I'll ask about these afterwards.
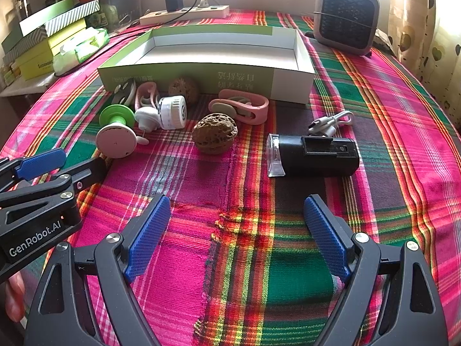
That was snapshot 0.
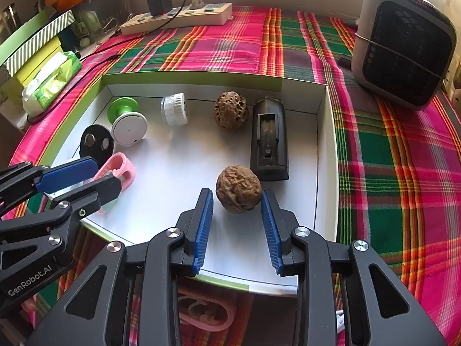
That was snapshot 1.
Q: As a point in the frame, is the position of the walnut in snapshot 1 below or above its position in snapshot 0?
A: below
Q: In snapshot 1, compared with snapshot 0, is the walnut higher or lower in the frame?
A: lower
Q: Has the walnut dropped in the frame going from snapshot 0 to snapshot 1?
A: yes
